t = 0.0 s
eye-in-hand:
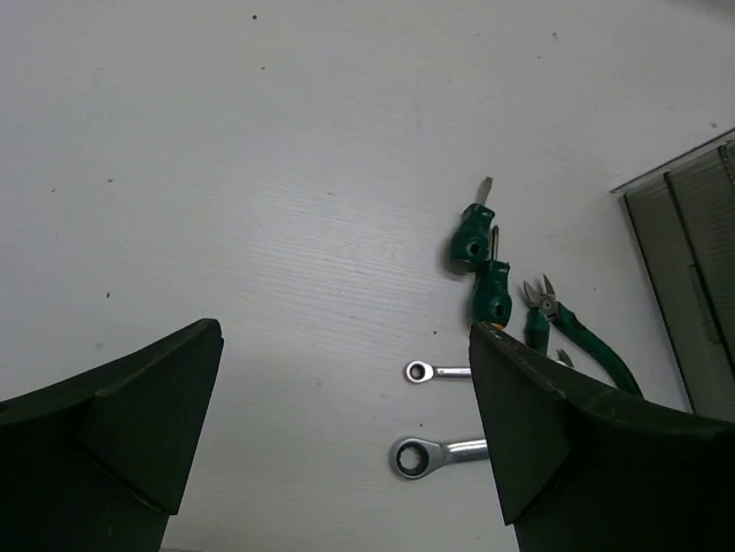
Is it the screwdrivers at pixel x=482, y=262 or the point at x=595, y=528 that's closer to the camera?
the point at x=595, y=528
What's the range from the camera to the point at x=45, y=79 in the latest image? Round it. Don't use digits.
fifteen inches
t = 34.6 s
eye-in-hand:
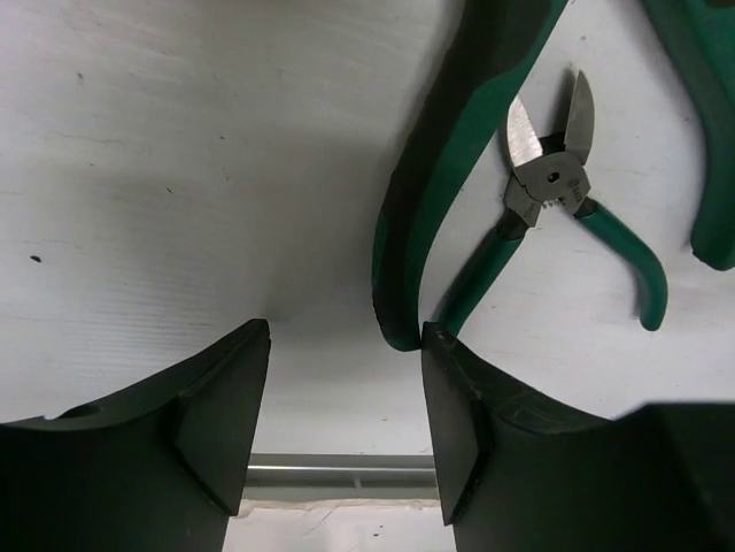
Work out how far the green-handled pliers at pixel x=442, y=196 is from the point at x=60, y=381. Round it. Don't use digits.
six inches
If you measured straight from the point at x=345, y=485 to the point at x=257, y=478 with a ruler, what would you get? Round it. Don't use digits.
two inches
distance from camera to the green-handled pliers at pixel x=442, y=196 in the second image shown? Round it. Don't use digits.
five inches
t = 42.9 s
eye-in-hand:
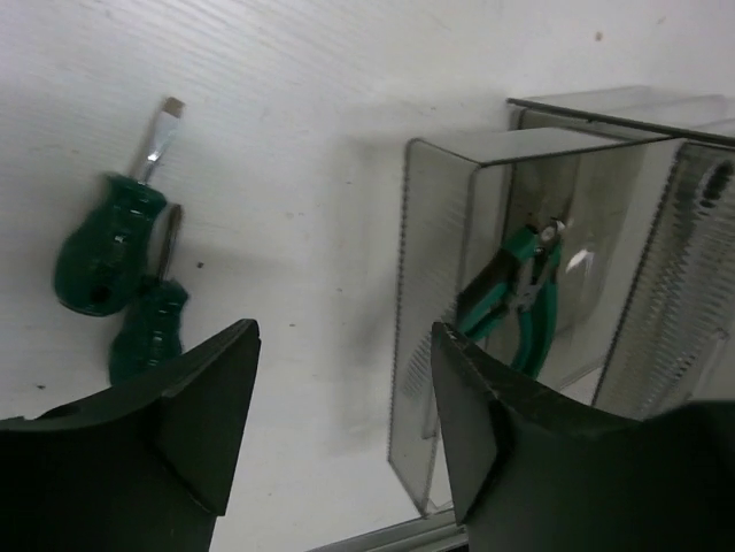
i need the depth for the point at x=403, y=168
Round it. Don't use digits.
eleven inches
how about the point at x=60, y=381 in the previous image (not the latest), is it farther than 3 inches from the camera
yep
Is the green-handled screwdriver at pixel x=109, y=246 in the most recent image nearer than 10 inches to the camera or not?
yep
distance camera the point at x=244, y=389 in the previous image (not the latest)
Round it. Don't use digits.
five inches
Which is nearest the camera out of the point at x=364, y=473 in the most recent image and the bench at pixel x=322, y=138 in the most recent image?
the bench at pixel x=322, y=138 in the most recent image
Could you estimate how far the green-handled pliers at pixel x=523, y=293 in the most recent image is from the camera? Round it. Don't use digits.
ten inches
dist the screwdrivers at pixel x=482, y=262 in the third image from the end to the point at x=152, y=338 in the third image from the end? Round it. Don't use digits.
eleven inches
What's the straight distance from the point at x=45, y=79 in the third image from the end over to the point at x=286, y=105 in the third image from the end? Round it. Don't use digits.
eight inches
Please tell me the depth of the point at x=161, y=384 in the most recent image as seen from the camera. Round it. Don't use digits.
four inches
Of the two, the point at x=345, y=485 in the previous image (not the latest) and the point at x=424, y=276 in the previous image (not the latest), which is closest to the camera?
the point at x=424, y=276 in the previous image (not the latest)
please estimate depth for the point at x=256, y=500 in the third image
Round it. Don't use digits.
fourteen inches
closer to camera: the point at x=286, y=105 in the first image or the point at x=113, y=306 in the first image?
the point at x=113, y=306 in the first image
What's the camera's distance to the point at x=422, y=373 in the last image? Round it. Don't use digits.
ten inches
